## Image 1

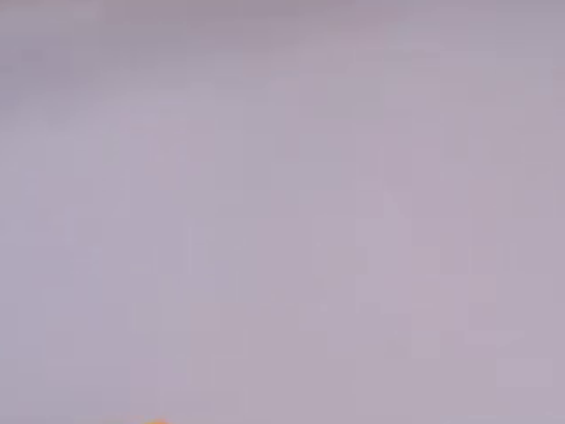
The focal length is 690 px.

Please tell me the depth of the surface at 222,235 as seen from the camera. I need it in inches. 12.5 inches
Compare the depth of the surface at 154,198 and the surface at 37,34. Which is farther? the surface at 37,34
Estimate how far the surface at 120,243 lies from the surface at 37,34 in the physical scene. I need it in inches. 6.0 inches
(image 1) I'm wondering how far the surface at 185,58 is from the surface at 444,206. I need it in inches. 6.5 inches
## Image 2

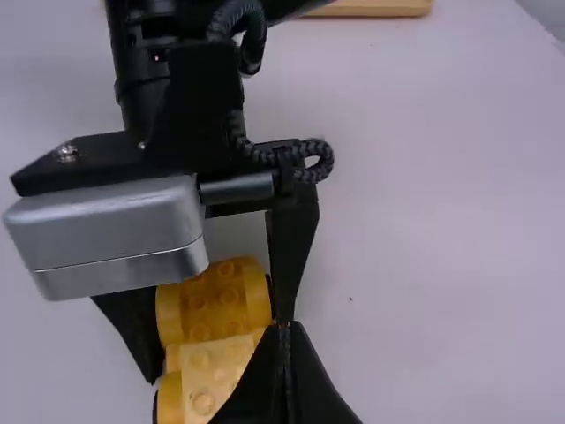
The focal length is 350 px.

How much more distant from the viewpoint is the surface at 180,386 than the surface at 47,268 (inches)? 1.6 inches
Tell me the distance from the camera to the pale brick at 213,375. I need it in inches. 5.7 inches
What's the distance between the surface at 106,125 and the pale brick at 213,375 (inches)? 8.6 inches
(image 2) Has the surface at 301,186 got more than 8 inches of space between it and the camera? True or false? false
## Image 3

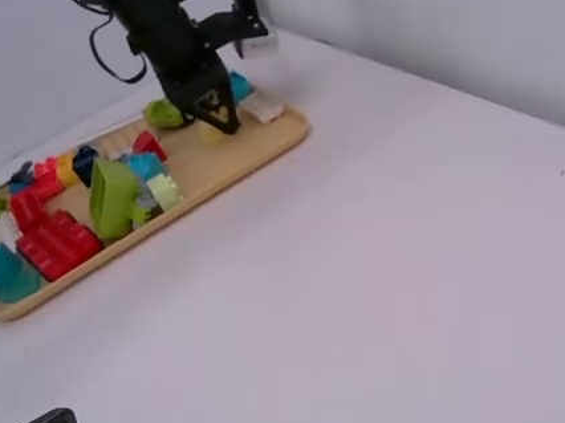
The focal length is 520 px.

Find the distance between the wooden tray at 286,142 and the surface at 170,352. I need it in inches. 10.2 inches
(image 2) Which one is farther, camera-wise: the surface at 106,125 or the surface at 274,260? the surface at 106,125
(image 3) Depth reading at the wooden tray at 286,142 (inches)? 22.2 inches
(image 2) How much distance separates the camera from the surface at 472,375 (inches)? 7.4 inches
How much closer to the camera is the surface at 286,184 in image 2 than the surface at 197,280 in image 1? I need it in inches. 6.6 inches
